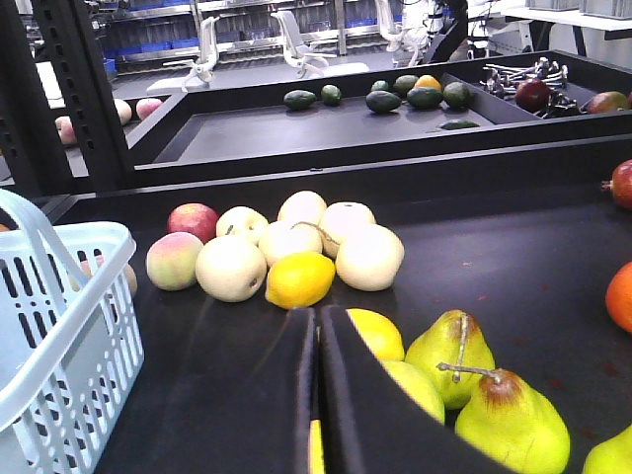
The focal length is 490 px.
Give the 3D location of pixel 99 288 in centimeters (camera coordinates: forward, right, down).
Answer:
(39.7, -17.2, 5.4)

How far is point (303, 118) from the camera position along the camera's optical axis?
1403mm

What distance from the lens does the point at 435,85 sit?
137.0 centimetres

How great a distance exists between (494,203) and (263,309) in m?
0.423

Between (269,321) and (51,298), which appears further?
(269,321)

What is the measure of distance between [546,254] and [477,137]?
1.052 feet

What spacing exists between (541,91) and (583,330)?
0.835 metres

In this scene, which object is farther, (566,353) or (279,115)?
(279,115)

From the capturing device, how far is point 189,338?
56.7 cm

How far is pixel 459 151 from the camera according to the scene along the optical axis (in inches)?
35.56

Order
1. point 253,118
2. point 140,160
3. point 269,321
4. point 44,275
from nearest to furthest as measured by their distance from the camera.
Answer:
point 44,275
point 269,321
point 140,160
point 253,118

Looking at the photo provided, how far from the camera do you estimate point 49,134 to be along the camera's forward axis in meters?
0.873

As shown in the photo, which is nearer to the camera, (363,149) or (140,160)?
(363,149)

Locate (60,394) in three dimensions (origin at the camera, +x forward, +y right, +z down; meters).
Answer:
(0.358, -0.182, 0.125)

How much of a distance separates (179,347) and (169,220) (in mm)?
233

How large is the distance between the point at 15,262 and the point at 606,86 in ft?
4.367

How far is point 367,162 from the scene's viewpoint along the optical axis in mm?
909

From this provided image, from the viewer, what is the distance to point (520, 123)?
35.40 inches

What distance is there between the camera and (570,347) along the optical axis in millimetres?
482

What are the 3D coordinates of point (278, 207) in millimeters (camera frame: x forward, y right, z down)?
(831, -58, -24)

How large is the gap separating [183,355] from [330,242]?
229 millimetres

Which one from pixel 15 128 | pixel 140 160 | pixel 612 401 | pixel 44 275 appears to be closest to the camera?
pixel 44 275

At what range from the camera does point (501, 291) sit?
0.575 m
